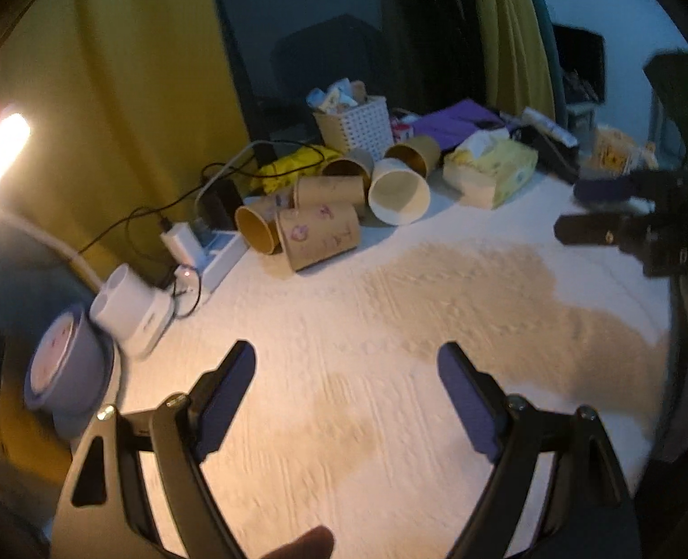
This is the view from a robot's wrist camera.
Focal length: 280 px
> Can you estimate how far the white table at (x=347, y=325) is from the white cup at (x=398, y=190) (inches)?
Around 6.9 in, point to point.
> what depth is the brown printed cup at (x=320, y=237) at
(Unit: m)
About 0.285 m.
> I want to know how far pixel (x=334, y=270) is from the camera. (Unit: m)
Approximately 0.308 m.
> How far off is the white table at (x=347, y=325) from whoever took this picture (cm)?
It's 25.4 cm away.
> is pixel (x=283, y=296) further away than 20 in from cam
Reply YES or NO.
NO.
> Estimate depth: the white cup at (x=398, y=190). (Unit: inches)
The white cup at (x=398, y=190) sits about 12.5 in away.
